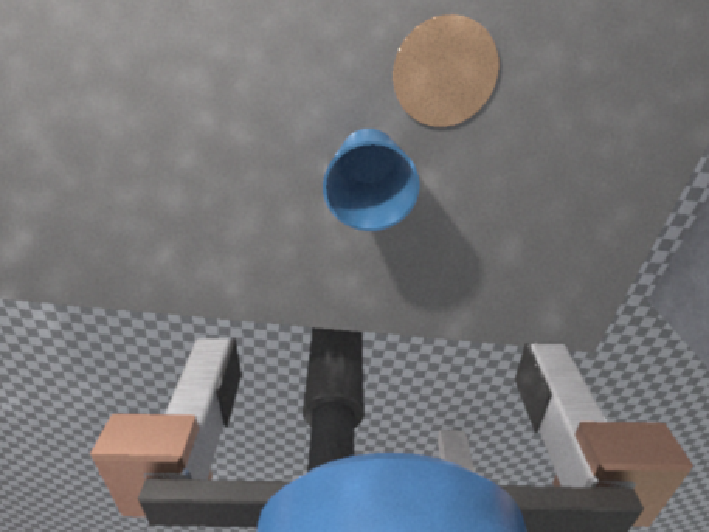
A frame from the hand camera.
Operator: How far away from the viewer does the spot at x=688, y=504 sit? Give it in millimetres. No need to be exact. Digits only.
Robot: 2117
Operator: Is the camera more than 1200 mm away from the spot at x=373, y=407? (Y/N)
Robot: Y
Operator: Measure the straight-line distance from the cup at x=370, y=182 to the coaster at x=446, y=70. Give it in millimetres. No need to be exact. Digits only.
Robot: 128
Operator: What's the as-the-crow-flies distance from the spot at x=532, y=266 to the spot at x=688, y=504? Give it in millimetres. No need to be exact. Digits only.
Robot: 2345
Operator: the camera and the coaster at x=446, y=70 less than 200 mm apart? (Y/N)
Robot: N
